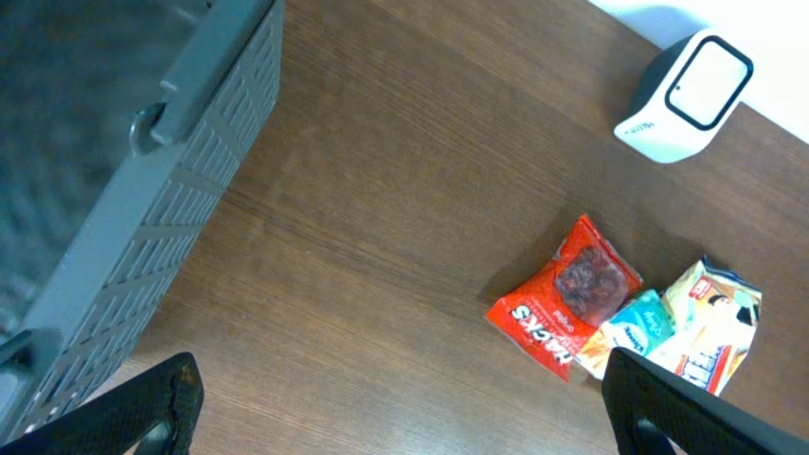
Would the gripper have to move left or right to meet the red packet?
right

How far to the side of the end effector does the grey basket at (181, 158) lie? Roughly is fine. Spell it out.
left by eighty-seven millimetres

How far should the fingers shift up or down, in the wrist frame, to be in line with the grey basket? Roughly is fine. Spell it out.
up by twenty-seven millimetres

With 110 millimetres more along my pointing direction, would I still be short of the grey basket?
no

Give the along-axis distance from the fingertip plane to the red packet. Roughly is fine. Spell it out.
two hundred eighty-nine millimetres

